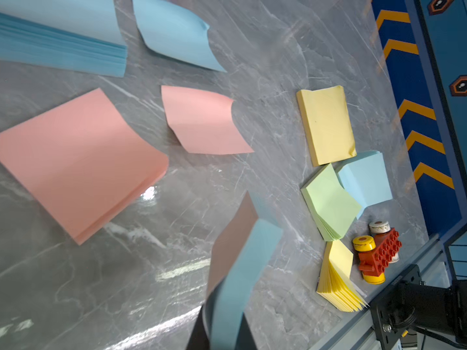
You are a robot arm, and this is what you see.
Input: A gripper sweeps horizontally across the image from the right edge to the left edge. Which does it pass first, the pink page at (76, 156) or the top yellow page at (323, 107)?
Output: the top yellow page
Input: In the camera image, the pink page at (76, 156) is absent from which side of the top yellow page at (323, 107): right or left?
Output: right
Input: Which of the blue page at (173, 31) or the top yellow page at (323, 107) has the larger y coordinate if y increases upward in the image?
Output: the blue page
